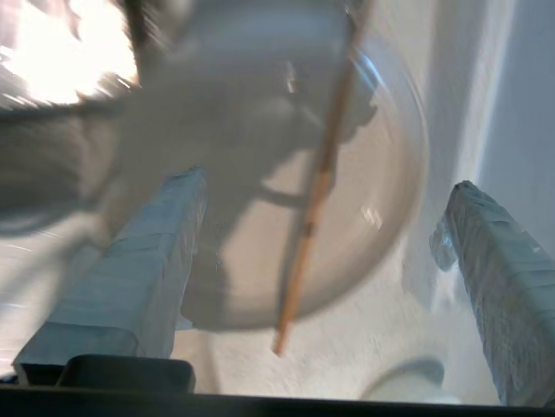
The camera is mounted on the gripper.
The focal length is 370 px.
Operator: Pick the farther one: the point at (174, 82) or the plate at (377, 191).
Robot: The plate at (377, 191) is the farther one.
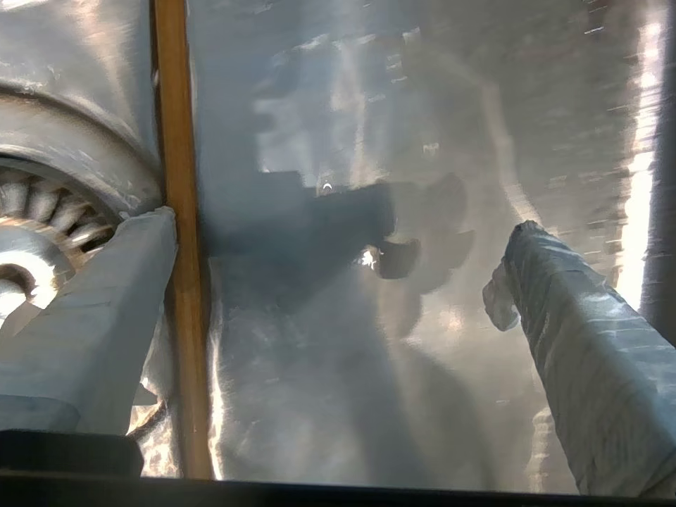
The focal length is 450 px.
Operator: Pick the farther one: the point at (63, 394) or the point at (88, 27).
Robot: The point at (88, 27) is the farther one.
